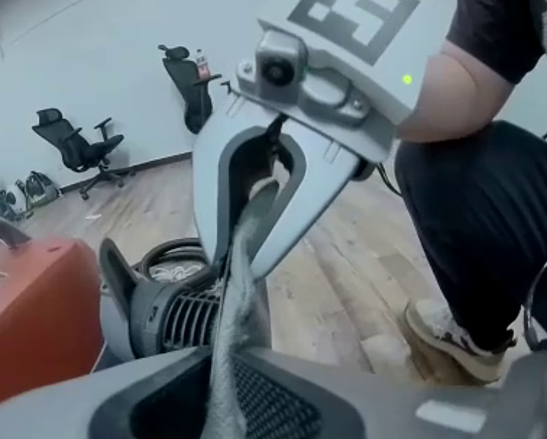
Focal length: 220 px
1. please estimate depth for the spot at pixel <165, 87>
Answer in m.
1.88 m
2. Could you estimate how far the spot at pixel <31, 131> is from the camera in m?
1.50 m
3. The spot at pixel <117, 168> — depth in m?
2.07 m
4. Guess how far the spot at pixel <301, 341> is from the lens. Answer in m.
0.48 m
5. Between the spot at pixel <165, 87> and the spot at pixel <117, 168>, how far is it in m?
1.05 m
